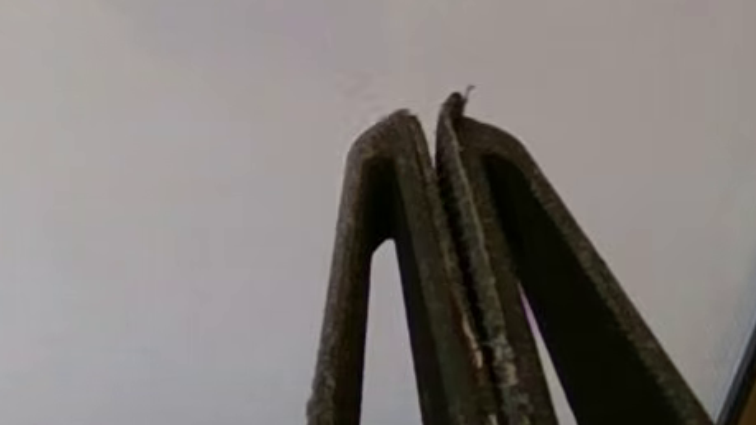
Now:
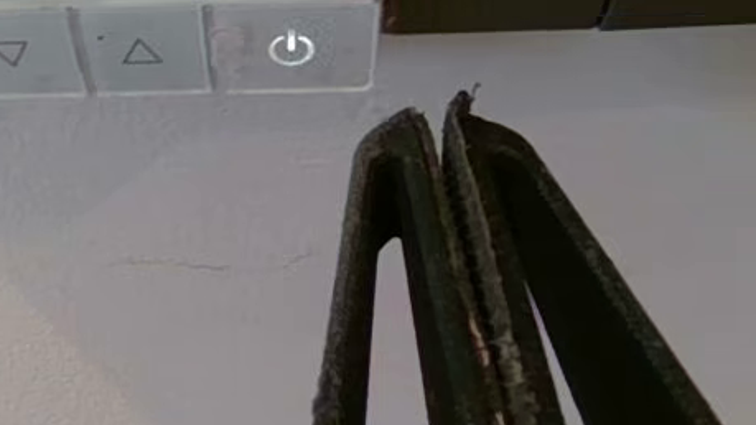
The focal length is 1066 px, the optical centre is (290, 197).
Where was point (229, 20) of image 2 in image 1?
out of view
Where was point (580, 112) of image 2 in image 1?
out of view
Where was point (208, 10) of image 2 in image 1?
out of view
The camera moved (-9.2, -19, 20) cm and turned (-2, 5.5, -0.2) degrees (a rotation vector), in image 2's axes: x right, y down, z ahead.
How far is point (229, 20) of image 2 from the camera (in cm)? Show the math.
In image 1: out of view, so can't triangulate
Estimated depth ≈ 12.6 cm
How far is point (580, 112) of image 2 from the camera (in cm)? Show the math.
In image 1: out of view, so can't triangulate
Estimated depth ≈ 16.7 cm
